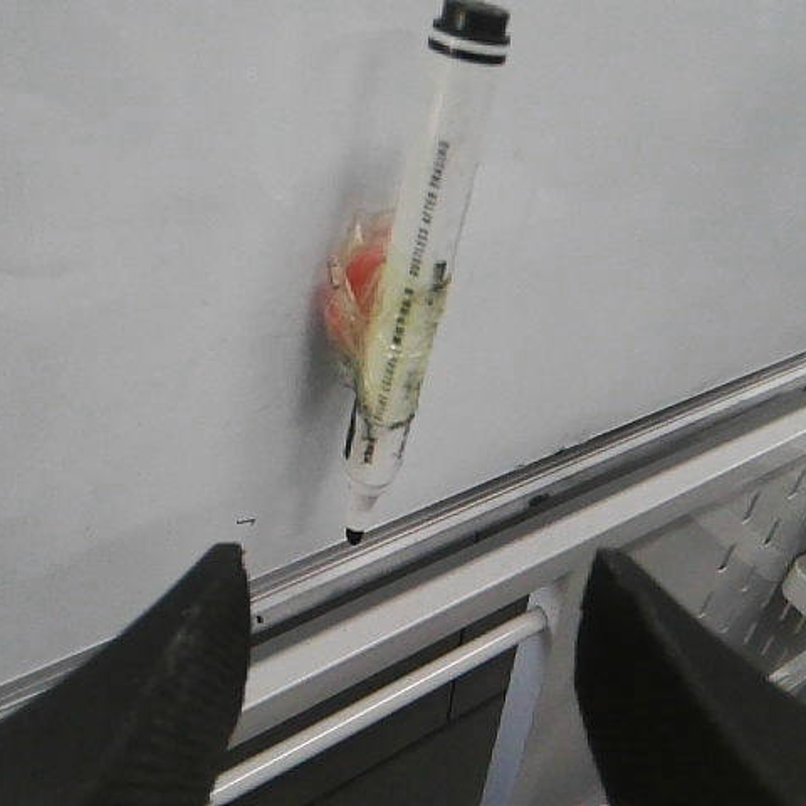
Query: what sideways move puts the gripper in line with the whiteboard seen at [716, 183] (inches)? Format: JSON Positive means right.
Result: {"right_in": 3.7}
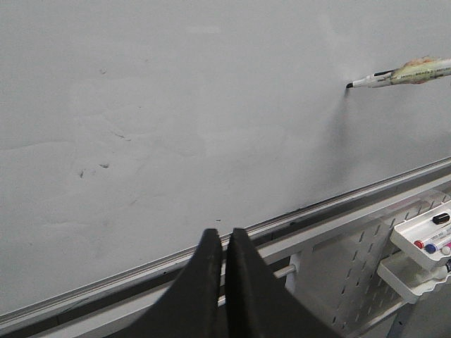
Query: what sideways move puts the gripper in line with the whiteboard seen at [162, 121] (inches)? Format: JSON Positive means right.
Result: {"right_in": -1.9}
